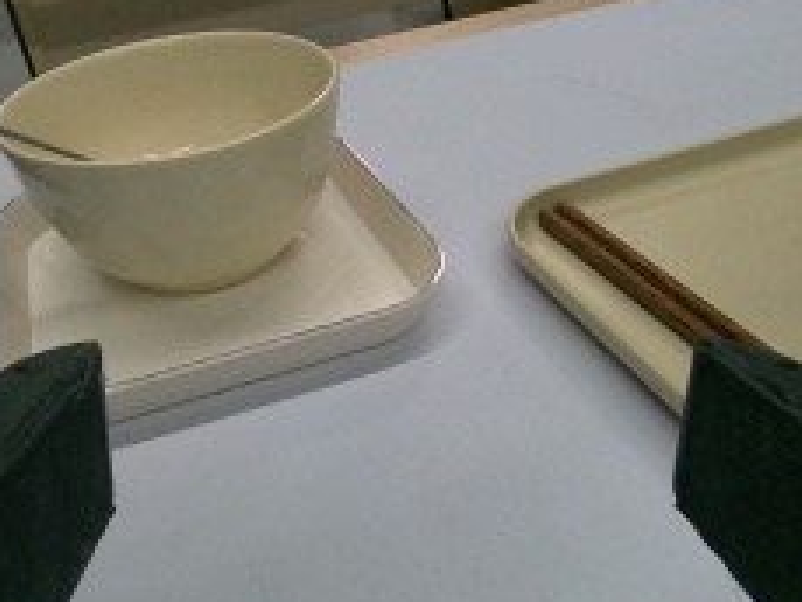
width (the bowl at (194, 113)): 100 mm
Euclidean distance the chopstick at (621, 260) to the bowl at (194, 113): 179 mm
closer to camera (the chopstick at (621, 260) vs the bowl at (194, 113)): the chopstick
